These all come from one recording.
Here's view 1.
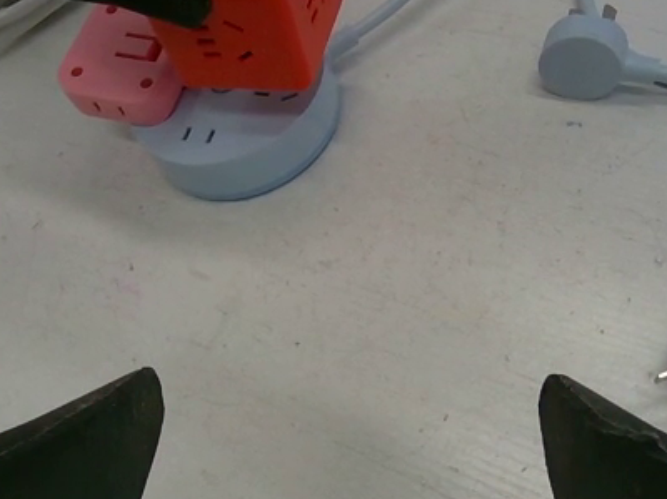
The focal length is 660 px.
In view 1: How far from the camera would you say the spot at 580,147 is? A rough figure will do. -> Roughly 29 centimeters from the viewpoint.
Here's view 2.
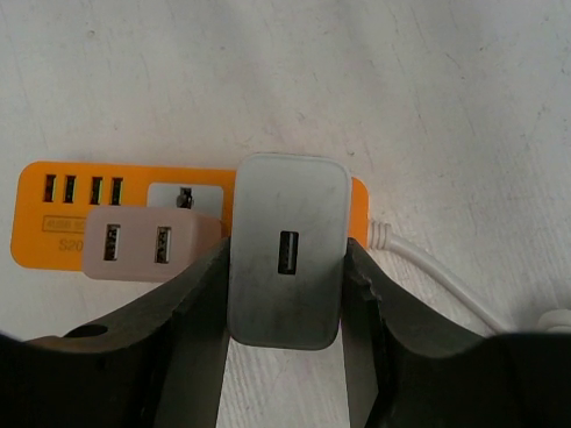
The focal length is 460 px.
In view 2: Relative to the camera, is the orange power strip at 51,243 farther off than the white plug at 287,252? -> Yes
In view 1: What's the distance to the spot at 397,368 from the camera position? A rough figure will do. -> Depth: 26 centimeters.
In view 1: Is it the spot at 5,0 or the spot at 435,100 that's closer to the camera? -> The spot at 435,100, it seems.
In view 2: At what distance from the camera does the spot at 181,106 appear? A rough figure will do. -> The camera is 24 centimeters from the spot at 181,106.
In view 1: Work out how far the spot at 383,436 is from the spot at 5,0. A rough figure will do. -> 35 centimeters
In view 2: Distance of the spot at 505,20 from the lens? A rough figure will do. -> 23 centimeters, roughly.
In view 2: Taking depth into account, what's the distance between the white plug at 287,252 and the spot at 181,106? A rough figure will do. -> That's roughly 14 centimeters.
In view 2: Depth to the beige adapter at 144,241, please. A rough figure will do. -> Maybe 16 centimeters.
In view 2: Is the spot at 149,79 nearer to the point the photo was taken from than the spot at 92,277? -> No
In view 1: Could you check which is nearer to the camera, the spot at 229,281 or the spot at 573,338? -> the spot at 573,338
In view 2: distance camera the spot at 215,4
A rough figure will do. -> 24 centimeters, roughly.
